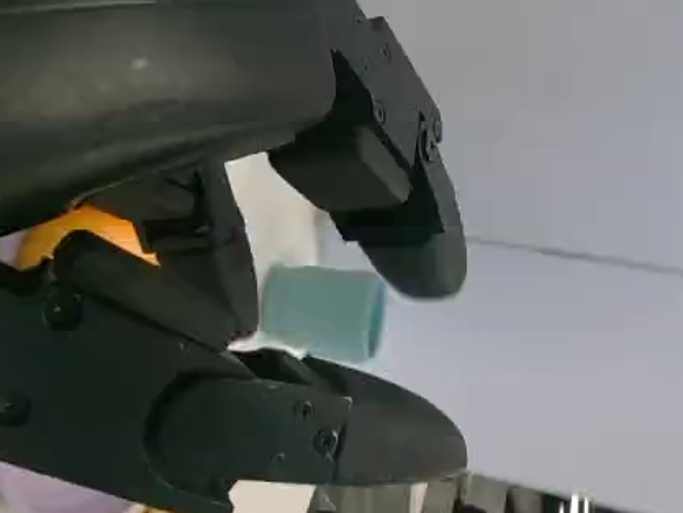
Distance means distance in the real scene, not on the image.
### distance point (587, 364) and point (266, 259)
My estimate is 344 mm.

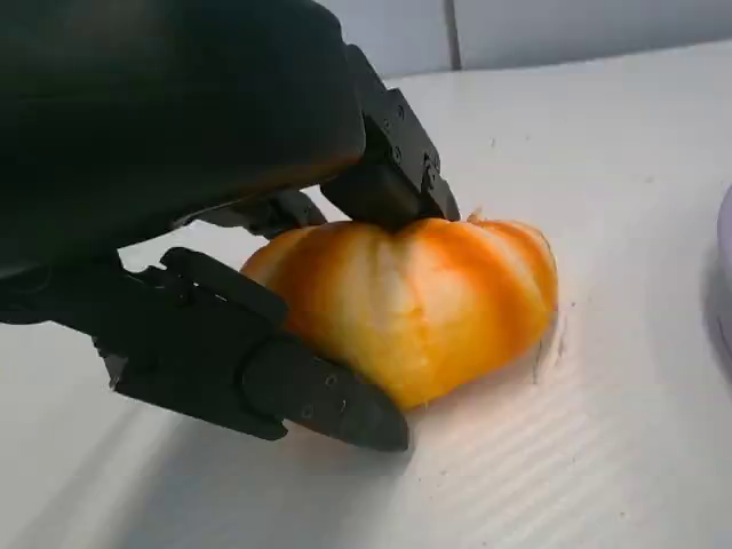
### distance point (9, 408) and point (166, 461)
My estimate is 97 mm.

